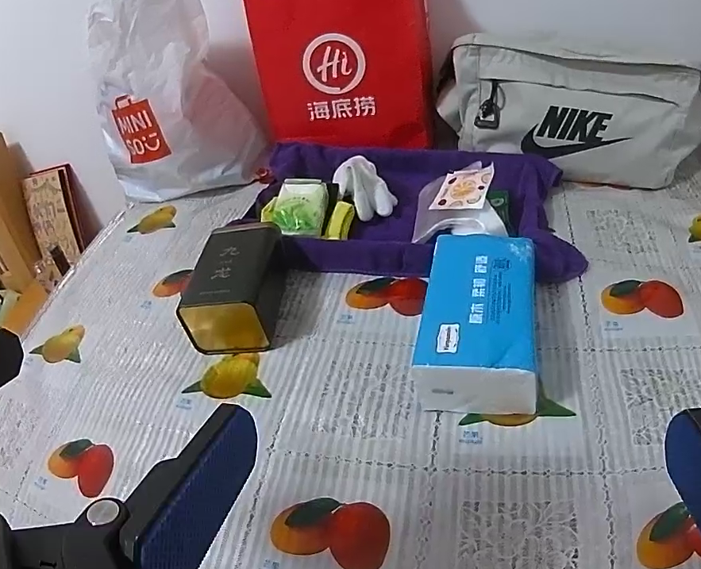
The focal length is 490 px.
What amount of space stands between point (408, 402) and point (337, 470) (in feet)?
0.264

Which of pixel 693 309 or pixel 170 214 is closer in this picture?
pixel 693 309

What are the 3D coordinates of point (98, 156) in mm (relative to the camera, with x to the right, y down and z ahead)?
(-543, -253, 906)

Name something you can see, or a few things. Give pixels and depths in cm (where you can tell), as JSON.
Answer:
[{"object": "glove", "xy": [365, 184], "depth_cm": 55.3}, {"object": "cloth", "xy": [389, 238]}, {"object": "tissue pack", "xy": [479, 322], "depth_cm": 34.7}]

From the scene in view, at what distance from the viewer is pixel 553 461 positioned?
308 mm

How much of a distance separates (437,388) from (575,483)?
4.81 inches

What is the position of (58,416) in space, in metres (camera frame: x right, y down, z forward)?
(-0.309, 0.132, 0.428)

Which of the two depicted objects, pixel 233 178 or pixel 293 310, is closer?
pixel 293 310

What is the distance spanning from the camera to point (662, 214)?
0.499m

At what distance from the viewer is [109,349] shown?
0.492 metres

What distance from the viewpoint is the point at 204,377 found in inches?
17.25

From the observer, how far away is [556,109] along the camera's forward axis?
0.535m

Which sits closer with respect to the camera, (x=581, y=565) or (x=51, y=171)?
(x=581, y=565)

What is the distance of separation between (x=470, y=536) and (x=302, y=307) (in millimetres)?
277

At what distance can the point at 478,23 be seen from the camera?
2.078 ft

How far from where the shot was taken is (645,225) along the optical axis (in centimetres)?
48.6

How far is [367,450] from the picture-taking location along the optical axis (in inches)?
13.77

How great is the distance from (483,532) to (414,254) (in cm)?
27.2
